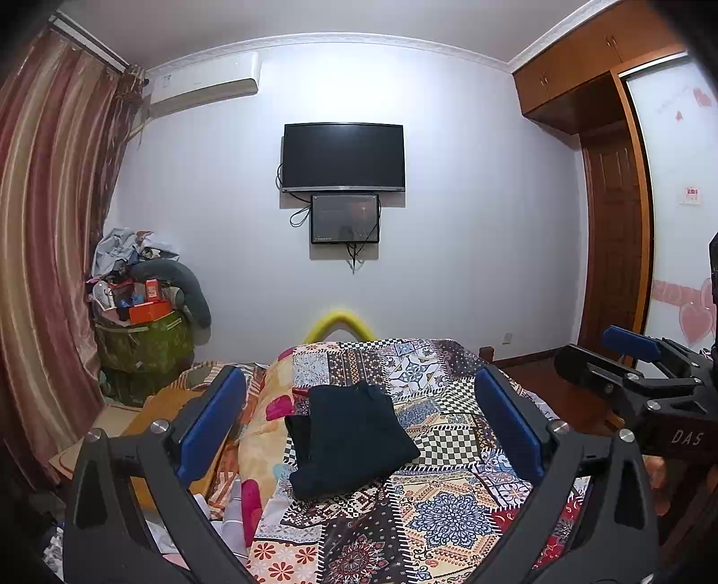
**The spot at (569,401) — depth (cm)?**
About 134.8 cm.

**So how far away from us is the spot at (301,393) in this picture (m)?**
About 0.791 m.

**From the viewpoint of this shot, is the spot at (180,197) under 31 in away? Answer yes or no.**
No.

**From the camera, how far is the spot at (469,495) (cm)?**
About 35.0 cm.

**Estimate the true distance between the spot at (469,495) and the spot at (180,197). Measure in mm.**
About 2030 mm.

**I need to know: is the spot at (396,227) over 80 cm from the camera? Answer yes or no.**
Yes.

